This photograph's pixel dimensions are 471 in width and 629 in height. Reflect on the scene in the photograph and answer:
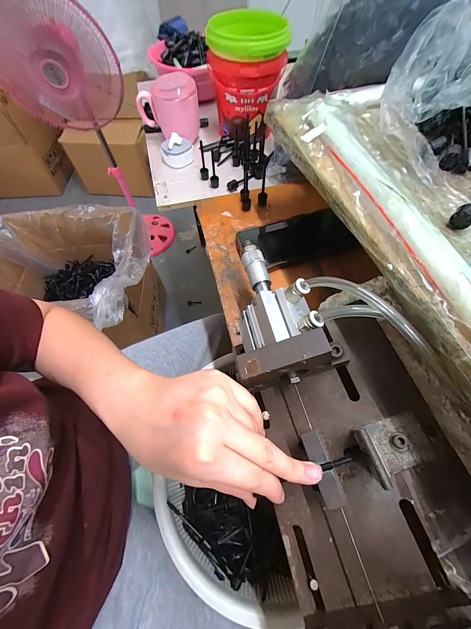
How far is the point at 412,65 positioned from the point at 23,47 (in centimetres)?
98.1

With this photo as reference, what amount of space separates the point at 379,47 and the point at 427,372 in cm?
38.2

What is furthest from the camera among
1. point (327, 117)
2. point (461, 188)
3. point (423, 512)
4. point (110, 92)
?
point (110, 92)

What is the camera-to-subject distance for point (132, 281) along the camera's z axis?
640 mm

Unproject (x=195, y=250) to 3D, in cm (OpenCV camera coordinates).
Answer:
(-20.7, -33.4, 129.5)

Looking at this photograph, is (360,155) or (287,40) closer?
(360,155)

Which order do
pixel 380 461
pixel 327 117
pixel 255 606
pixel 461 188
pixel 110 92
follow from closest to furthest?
pixel 380 461
pixel 461 188
pixel 327 117
pixel 255 606
pixel 110 92

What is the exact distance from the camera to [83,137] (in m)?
1.227

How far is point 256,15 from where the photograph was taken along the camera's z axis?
0.419 metres

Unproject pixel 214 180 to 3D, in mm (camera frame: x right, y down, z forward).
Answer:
(-37, -232, 433)

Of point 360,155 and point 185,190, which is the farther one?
point 185,190

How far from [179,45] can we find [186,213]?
84.7cm

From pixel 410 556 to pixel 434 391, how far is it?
0.402 ft

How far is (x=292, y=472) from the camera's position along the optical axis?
0.181 metres

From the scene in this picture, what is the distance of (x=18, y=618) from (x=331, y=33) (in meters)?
0.600

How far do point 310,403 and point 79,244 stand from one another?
3.290 ft

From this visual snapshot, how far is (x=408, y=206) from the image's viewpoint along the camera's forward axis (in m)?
0.187

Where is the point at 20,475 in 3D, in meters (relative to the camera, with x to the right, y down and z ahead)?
(-0.152, 0.112, 0.181)

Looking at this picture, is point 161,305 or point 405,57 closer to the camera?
point 405,57

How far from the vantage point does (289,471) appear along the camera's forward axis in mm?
180

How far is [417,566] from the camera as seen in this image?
17.9 cm

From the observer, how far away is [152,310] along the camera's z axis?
94.6cm

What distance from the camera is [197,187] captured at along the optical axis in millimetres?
443
